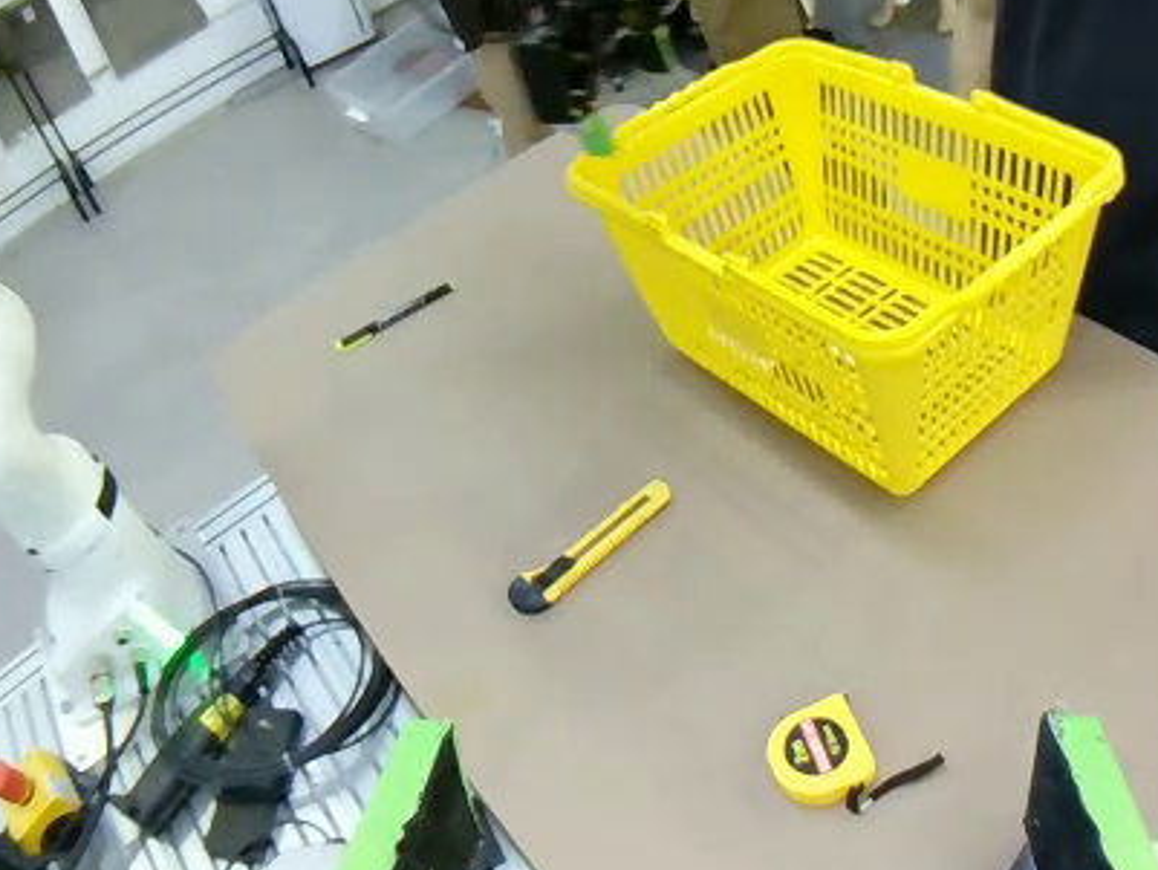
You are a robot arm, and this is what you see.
Input: Determine the physical width of the basket. Round it. Tell me briefly.
Output: 37 centimeters or so.
Input: Teleop here, how wide is the small round yellow tape measure so I can set the jaws? Round it. Tell me briefly.
Output: I'd say 6 centimeters.
Input: Seen from the camera, which is farther off, the small round yellow tape measure or the basket? Tell me briefly.
Output: The basket, I'd say.
